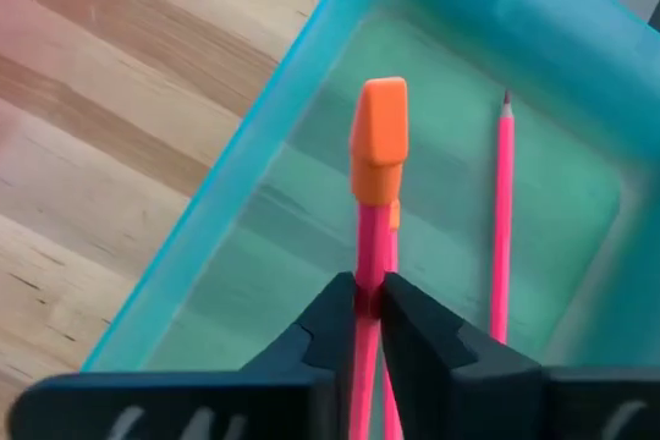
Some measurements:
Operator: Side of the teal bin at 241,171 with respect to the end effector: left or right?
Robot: left
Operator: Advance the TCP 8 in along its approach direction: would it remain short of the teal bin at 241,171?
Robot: no
